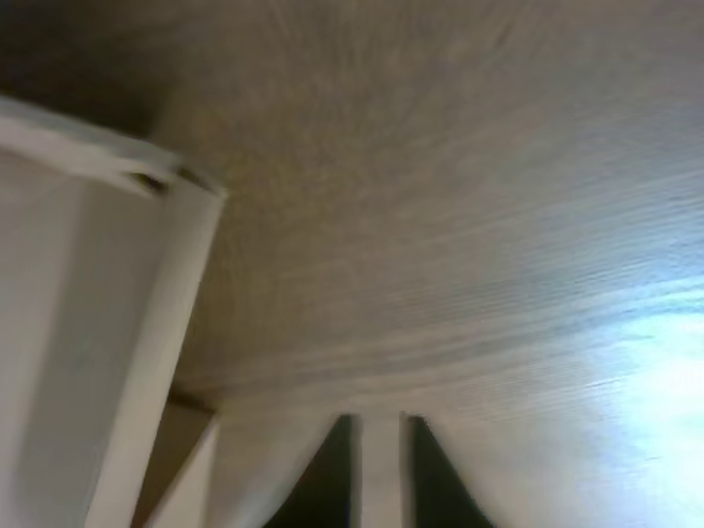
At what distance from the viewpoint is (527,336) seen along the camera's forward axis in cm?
20.6

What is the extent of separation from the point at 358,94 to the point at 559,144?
79 mm

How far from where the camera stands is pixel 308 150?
0.628 ft

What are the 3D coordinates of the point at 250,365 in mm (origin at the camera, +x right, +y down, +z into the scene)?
(-48, 48, 230)

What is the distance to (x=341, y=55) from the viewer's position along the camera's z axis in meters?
0.18

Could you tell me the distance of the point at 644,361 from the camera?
202mm

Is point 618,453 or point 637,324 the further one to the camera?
point 618,453

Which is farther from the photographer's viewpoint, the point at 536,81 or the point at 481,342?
the point at 481,342

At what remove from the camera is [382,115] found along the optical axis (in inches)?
7.20

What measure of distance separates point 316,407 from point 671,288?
6.59 inches

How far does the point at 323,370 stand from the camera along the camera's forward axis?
22.5 centimetres

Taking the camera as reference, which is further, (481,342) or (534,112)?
(481,342)

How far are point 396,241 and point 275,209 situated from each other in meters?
0.05

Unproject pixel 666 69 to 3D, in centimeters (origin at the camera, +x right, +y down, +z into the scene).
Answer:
(11.4, -7.0, 16.3)

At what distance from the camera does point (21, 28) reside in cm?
19.1

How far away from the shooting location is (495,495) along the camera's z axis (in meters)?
0.24

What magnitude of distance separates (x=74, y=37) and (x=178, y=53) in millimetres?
41
